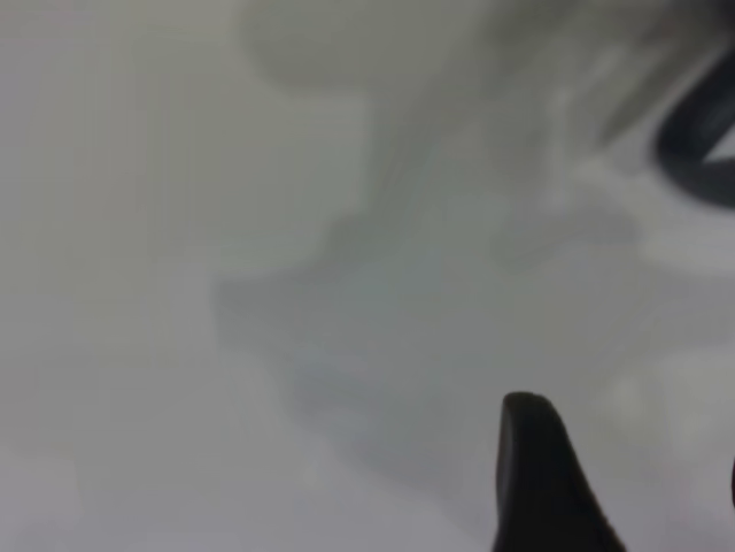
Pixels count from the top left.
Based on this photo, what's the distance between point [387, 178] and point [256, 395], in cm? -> 8.8cm
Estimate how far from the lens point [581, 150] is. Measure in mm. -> 212mm
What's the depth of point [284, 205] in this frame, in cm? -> 22.3cm
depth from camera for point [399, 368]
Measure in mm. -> 237mm
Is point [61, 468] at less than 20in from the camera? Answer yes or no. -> yes
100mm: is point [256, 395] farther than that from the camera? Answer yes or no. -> yes
